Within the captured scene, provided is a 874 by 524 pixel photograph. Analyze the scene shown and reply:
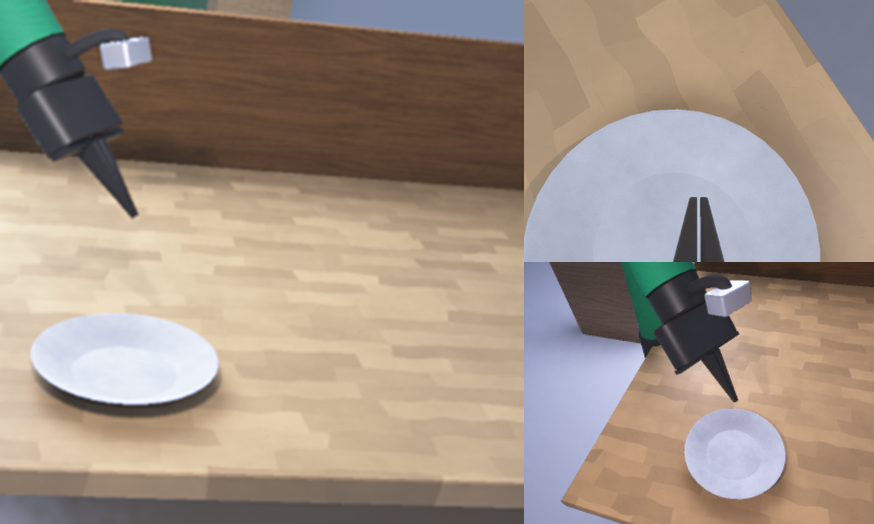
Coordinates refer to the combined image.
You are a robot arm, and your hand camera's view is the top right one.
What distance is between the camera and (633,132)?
1.061 feet

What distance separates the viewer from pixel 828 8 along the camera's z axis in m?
1.161

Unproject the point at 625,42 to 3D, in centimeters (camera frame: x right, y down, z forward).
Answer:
(-6.0, -7.2, 36.8)

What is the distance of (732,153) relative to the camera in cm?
32.7

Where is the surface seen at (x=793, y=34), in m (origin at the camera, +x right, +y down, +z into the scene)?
(0.079, -0.081, 0.378)

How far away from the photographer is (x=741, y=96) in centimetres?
35.8

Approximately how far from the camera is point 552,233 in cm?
30.1

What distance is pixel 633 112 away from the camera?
34.9 centimetres

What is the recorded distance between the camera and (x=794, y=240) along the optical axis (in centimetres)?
30.6

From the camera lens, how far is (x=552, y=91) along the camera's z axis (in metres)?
0.352

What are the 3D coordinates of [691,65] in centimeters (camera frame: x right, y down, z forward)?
(-0.6, -5.3, 36.5)

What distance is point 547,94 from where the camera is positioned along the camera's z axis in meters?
0.351

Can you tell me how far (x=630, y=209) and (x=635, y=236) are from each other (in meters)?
0.019
